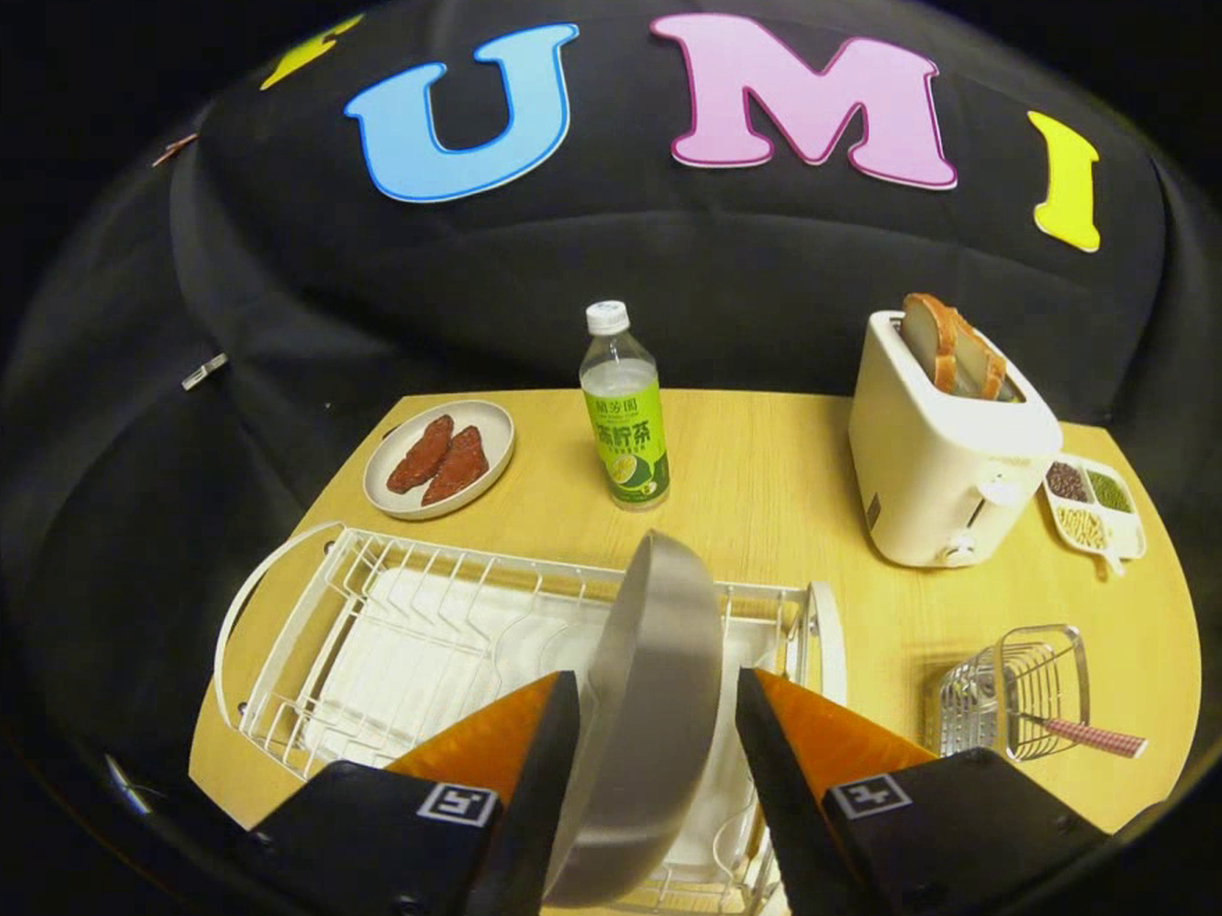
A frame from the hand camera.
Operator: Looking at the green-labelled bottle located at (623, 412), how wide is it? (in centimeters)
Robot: Best guess: 6 centimeters.
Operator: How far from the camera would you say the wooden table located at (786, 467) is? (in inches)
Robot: Its depth is about 18 inches.
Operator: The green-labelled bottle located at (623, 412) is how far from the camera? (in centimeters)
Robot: Approximately 34 centimeters.
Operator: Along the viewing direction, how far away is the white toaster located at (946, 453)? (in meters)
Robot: I'd say 0.25 meters.
